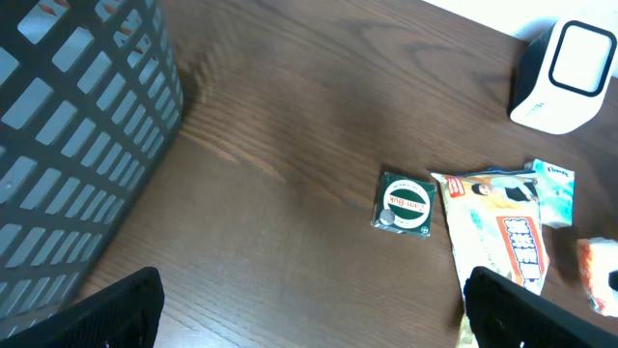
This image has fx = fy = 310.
What left-right shift would put the TCP in line with the green packet? Use inches. Roughly is fine.
4 in right, roughly.
How far in the gripper's pointing direction does the green packet lie beyond the fingertips? Use inches. Roughly is fine.
Around 9 in to go.
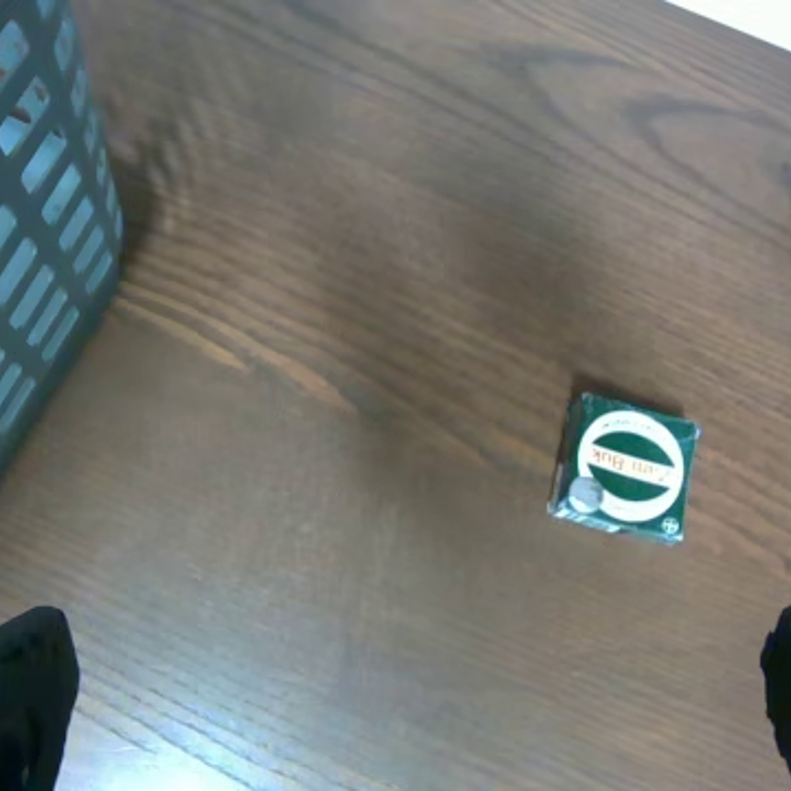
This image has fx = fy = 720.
What left-right shift would put the TCP in line with the green packet? Use inches. Roughly is fine.
4 in right, roughly.
How far in the gripper's pointing direction does the green packet lie beyond the fingertips? Use inches. Roughly is fine.
Around 9 in to go.
